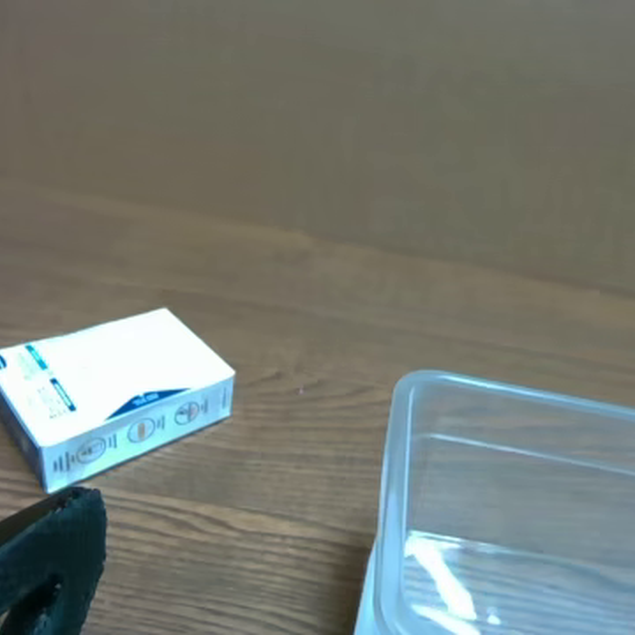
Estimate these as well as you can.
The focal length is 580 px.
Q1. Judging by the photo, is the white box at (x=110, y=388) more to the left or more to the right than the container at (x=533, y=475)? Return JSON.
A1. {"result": "left"}

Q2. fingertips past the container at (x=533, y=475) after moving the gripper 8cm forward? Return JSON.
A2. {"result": false}

